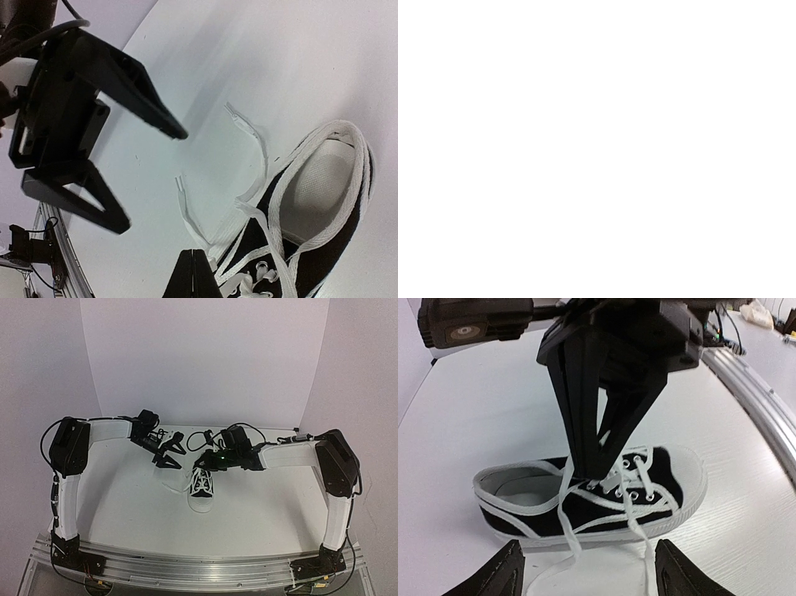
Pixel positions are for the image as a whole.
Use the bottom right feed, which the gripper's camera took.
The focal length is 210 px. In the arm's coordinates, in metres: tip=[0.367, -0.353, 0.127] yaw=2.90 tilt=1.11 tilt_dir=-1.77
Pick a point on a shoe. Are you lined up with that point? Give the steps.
Shoe: pixel (585, 503)
Going straight down, the gripper lands at: (601, 569)
Gap right in the image ≈ -0.010 m
Gap up in the image ≈ 0.052 m
Image right, in the arm's axes = (cos(yaw), sin(yaw)) = (cos(2.90), sin(2.90)) = (-0.971, 0.239)
Image up, in the arm's axes = (-sin(yaw), cos(yaw)) = (-0.239, -0.971)
Move = gap right × image right + gap up × image up = -0.010 × (-0.971, 0.239) + 0.052 × (-0.239, -0.971) = (-0.003, -0.053) m
Target = tip + move = (0.367, -0.353) + (-0.003, -0.053) = (0.364, -0.406) m
Distance to move = √((-0.003)² + (-0.053)²) = 0.053 m
Lined up (within 0.02 m)? 0.053 ≥ 0.02, so no
